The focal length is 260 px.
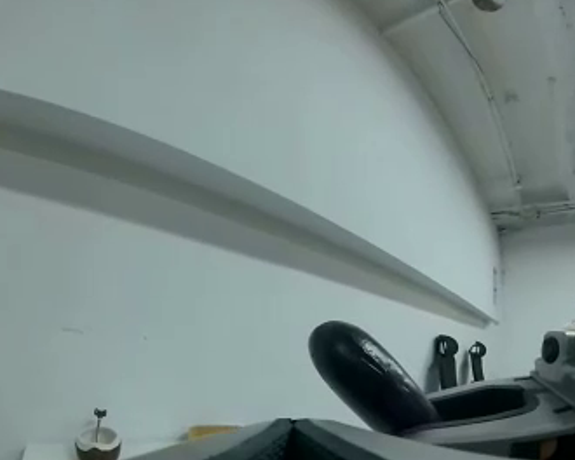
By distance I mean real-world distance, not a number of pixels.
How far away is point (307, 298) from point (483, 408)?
0.871m

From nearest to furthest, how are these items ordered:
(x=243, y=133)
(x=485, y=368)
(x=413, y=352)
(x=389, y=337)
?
1. (x=243, y=133)
2. (x=389, y=337)
3. (x=413, y=352)
4. (x=485, y=368)

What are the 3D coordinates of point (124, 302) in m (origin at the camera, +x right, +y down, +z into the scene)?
(-0.416, 0.168, 0.586)

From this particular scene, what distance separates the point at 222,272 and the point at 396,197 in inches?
38.78

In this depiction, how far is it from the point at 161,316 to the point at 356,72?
144.6cm

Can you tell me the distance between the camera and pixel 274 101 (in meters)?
0.867

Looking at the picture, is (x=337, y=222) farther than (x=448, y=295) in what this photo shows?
No

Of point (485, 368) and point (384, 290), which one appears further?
point (485, 368)

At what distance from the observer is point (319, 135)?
99.2 cm

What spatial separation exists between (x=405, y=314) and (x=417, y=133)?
4.135 ft

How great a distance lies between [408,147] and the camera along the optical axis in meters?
1.589

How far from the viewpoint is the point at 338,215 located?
3.166ft

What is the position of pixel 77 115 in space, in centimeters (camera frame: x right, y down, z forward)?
(-45.0, -27.2, 48.7)

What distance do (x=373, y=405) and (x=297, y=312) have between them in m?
0.840

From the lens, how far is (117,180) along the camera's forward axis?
64.2 centimetres

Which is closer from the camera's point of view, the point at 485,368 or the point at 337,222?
the point at 337,222

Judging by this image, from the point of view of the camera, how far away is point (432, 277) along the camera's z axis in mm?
1506

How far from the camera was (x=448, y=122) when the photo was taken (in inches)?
97.59

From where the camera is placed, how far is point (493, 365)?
3.311 metres

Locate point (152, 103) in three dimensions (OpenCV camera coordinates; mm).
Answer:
(-318, -316, 591)

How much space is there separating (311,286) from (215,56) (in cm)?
85.2

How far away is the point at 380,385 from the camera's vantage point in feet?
0.412

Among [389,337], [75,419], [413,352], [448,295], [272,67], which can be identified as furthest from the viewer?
[448,295]
